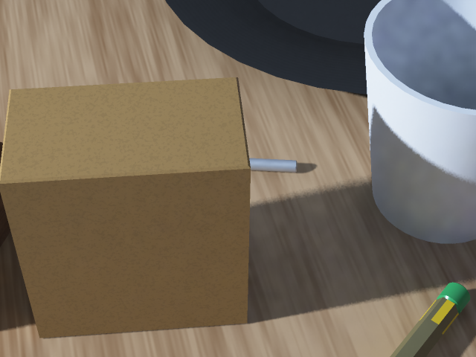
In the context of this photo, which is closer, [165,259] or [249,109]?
[165,259]

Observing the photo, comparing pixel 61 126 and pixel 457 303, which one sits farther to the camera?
pixel 457 303

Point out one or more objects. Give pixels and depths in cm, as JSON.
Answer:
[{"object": "box", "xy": [129, 204], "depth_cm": 31.2}]

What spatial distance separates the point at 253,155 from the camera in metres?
0.437

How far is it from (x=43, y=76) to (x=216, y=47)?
0.091 m

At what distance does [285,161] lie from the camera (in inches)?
16.77

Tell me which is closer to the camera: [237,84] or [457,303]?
[237,84]

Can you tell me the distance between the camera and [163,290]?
13.75 inches

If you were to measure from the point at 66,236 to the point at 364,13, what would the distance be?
253 mm

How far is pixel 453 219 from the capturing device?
384mm

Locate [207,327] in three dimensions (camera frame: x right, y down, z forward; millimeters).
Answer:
(-12, 60, 370)

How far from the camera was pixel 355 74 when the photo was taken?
18.06 inches

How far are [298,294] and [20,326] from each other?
0.114 metres

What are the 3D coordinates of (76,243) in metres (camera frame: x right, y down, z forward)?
(-0.057, 0.023, 0.325)

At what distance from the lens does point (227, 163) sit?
30.5 cm

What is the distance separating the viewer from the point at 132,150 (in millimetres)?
309

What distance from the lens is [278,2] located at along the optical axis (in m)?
0.514

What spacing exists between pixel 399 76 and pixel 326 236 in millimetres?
77
